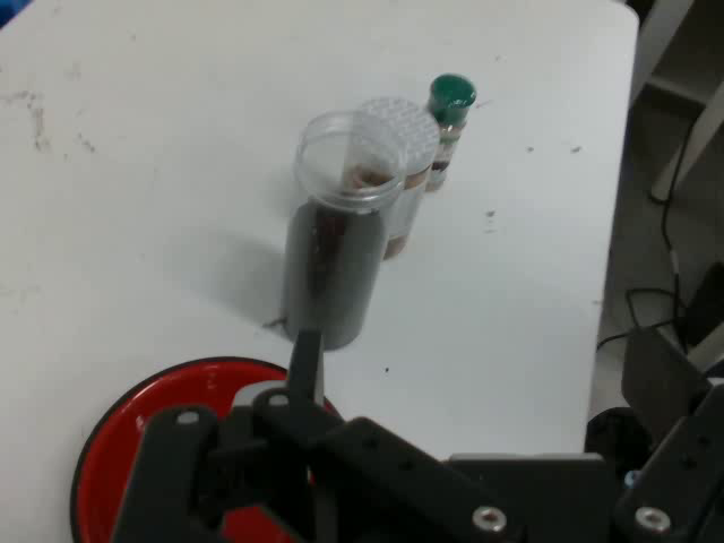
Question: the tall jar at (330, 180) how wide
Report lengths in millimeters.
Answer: I'd estimate 59 mm.

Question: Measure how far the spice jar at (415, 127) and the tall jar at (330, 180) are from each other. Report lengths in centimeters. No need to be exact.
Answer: Roughly 12 cm in a straight line.

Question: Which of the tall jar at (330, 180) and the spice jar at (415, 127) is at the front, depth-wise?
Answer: The closer one is the tall jar.

